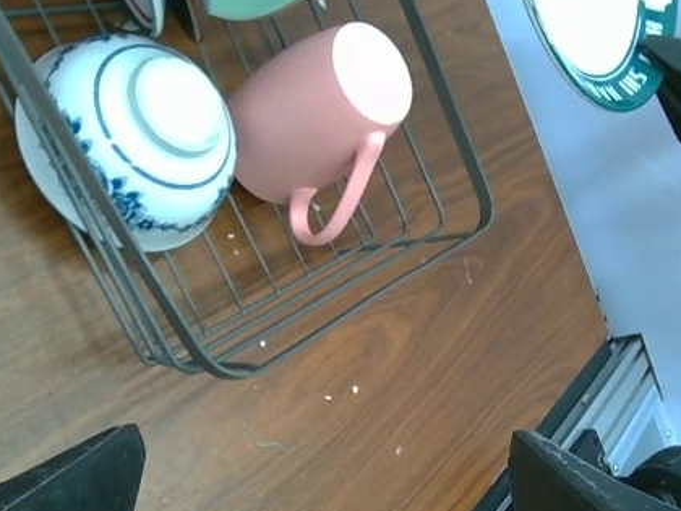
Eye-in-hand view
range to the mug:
34 centimetres
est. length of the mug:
12 centimetres
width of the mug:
9 centimetres
